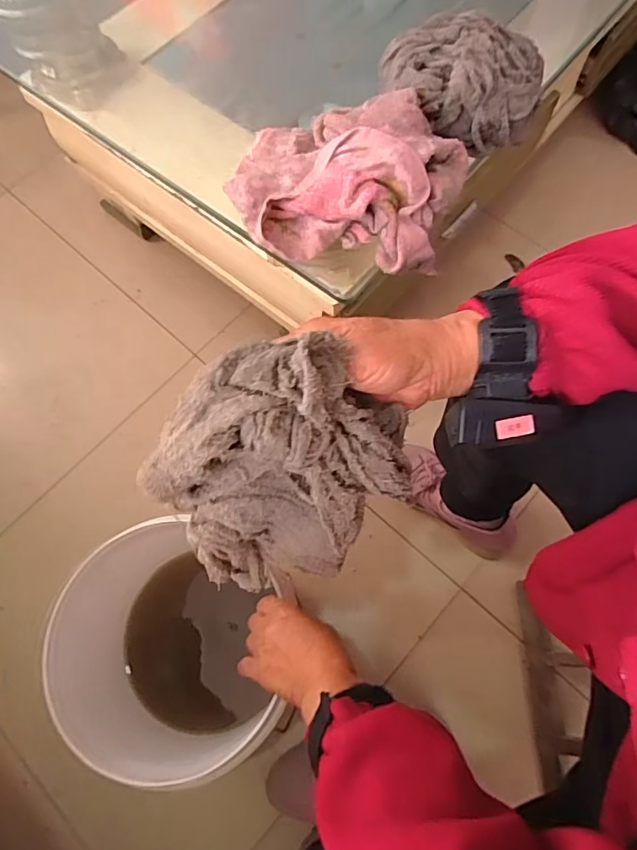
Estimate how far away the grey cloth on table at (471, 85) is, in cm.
48.3
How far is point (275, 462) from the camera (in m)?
0.26
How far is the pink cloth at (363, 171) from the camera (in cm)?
45.7
